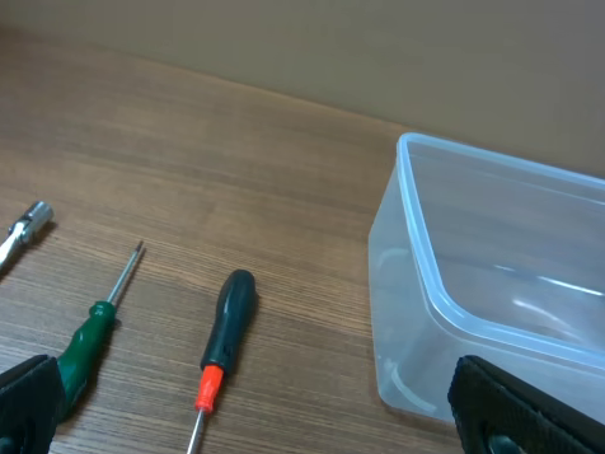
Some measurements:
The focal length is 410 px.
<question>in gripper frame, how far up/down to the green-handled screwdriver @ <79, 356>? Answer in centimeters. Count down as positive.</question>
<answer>8.6</answer>
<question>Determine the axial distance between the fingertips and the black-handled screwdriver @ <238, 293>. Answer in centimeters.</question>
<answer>15.3</answer>
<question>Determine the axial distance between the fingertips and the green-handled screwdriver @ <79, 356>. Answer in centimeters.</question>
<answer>9.7</answer>
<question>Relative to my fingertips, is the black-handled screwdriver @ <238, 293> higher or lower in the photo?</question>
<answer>Higher</answer>
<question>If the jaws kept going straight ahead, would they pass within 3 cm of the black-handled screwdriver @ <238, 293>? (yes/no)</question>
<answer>No</answer>
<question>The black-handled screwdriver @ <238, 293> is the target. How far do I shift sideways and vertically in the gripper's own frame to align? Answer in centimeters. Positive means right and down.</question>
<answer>[-1.4, 8.3]</answer>
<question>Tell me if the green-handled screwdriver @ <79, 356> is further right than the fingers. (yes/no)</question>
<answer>No</answer>
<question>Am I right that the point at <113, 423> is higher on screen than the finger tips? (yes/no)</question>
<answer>No</answer>
